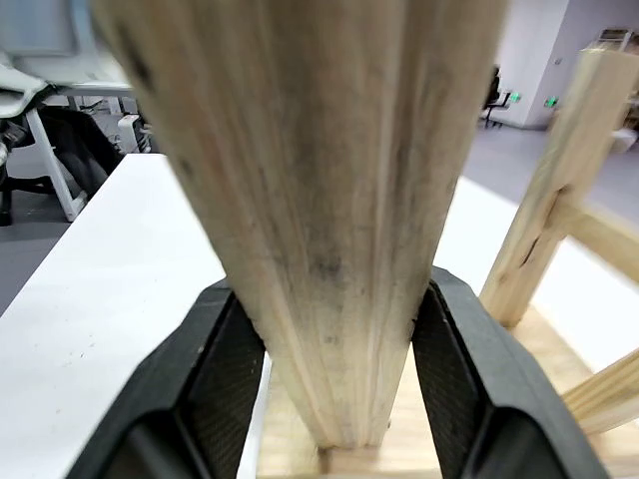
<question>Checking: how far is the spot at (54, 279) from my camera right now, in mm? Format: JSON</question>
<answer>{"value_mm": 296}</answer>
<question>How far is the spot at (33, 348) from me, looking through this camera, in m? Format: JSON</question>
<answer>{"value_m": 0.23}</answer>
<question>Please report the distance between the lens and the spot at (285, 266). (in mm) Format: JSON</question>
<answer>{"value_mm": 60}</answer>
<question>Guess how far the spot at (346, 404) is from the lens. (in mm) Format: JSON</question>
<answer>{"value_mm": 108}</answer>
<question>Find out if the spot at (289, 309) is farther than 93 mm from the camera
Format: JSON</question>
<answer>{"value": false}</answer>
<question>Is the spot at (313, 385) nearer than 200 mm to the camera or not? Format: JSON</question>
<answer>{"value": true}</answer>
